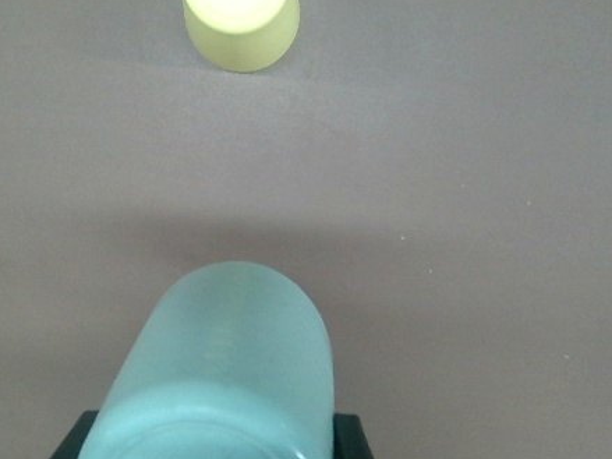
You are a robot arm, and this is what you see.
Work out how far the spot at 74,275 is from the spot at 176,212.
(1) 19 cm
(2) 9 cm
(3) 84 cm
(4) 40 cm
2

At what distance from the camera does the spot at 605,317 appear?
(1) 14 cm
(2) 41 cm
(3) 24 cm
2

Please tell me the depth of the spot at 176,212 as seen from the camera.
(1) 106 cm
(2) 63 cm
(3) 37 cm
3

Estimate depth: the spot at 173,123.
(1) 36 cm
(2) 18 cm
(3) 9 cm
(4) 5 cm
1

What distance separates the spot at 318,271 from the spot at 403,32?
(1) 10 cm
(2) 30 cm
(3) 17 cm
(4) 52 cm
3

